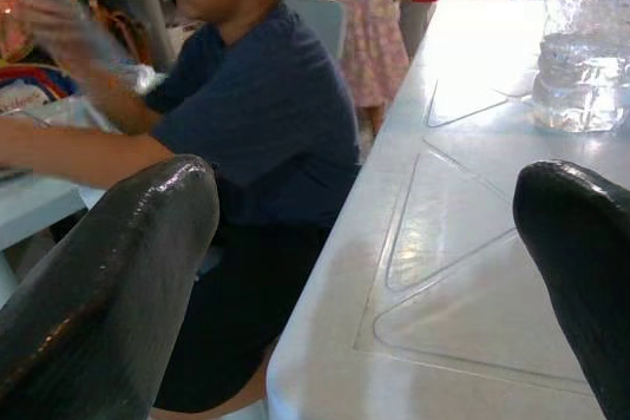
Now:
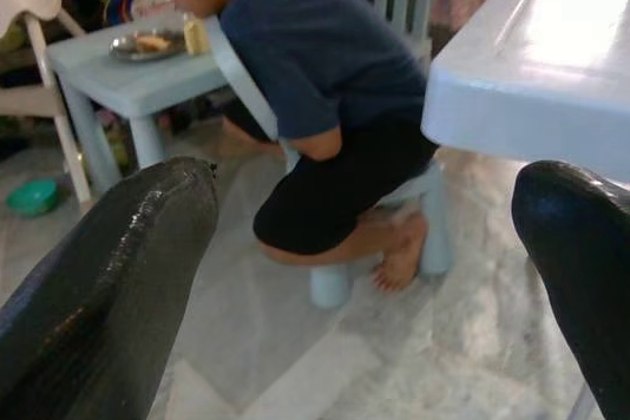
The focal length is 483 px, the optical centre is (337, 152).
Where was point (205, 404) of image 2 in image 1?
out of view
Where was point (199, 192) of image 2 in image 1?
on the gripper
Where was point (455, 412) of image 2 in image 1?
out of view
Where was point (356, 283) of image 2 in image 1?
hidden
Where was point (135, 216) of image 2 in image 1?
on the gripper
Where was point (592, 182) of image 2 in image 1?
on the gripper
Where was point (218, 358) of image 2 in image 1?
out of view
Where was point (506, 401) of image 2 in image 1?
out of view
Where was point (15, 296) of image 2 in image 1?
on the gripper
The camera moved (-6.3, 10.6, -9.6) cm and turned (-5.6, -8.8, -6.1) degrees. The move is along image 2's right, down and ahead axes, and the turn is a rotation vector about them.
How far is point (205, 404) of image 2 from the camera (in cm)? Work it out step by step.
Match in image 1: out of view, so can't triangulate
Depth by eye ≈ 87.2 cm
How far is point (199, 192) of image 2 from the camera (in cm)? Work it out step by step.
Match in image 1: it moves with the camera, so can't triangulate
Depth by eye ≈ 9.3 cm
